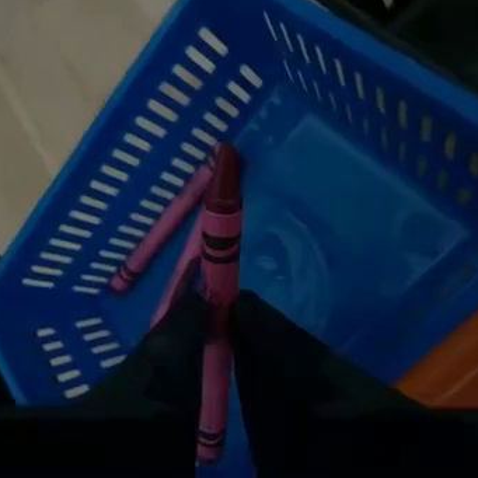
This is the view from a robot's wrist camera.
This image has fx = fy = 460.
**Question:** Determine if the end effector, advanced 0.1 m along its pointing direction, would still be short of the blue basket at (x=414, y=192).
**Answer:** no

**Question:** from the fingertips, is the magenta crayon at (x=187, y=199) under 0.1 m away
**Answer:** yes

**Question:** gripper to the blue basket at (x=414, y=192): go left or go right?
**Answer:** right

